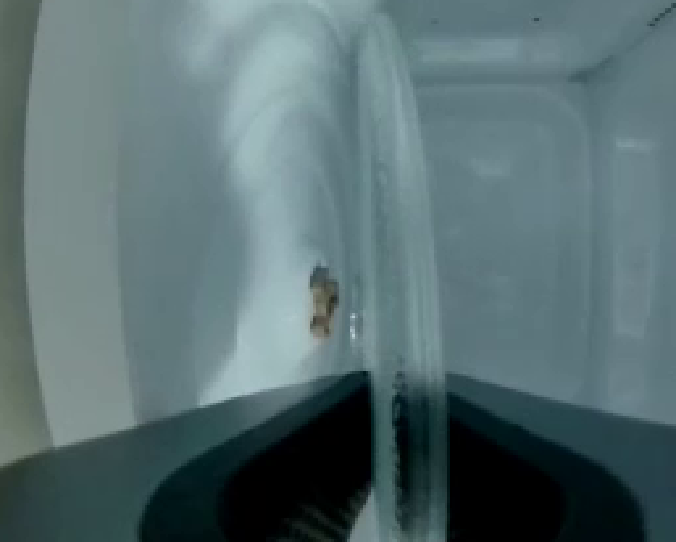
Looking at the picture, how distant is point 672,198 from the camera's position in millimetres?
184

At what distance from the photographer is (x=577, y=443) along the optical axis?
0.069 m

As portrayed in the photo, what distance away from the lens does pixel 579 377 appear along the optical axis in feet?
0.977

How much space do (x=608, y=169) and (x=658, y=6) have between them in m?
0.135

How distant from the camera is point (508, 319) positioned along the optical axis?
1.005ft

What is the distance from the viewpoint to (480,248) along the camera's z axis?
303 millimetres

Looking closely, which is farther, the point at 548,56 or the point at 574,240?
the point at 574,240

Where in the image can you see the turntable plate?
[395,230]

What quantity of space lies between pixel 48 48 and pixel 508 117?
11.57 inches

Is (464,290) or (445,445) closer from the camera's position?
(445,445)

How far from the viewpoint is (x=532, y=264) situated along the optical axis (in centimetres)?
29.4

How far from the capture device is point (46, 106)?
2.60 inches

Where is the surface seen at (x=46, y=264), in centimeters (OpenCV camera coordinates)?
(-5.9, 0.1, 7.3)

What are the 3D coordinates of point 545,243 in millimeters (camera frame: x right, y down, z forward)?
(163, -17, 287)

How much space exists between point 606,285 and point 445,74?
0.666ft

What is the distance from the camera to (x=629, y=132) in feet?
0.688

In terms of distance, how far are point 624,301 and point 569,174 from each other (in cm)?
10.5

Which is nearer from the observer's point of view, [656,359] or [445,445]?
[445,445]
